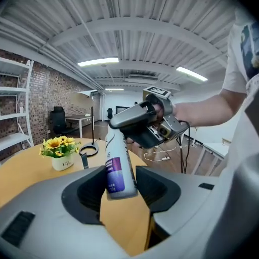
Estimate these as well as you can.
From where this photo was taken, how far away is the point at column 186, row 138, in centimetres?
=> approximately 374.0 centimetres
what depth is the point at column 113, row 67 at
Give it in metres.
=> approximately 2.320 metres
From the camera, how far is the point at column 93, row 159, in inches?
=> approximately 17.8 inches
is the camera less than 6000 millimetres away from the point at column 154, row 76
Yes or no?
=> yes
